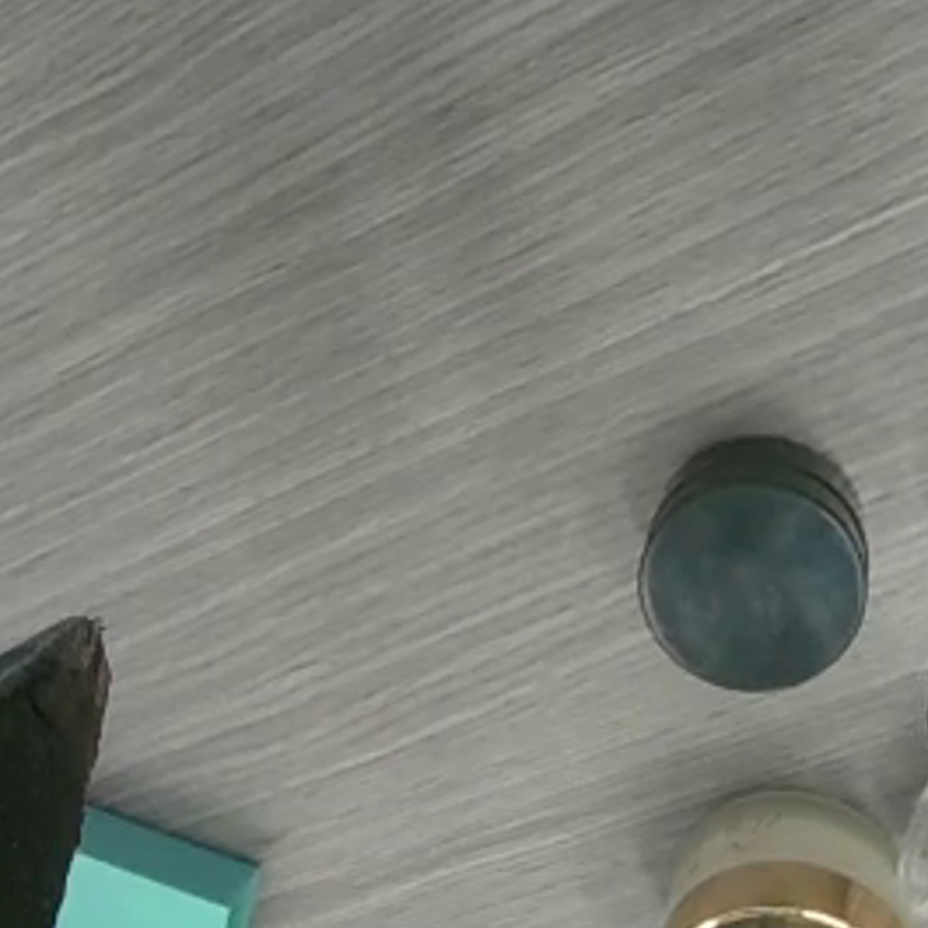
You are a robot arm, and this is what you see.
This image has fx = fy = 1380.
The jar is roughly 1.7 inches across.
